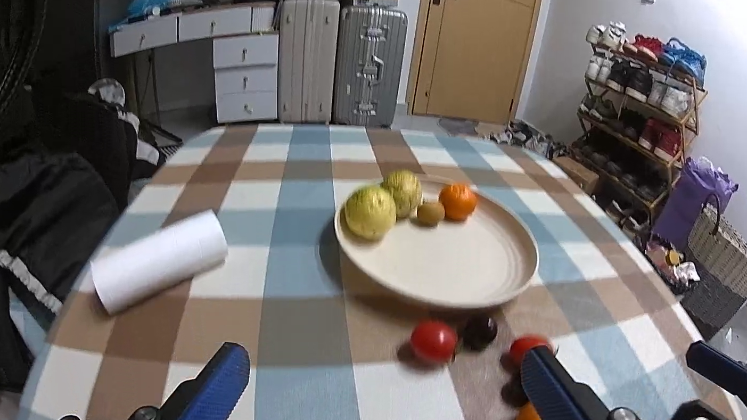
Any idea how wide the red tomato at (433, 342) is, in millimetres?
36 millimetres
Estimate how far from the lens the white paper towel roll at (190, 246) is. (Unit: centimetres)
27.4 centimetres
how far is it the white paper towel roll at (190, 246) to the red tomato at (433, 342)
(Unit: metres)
0.236 metres
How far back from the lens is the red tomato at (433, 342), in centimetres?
24.3 centimetres
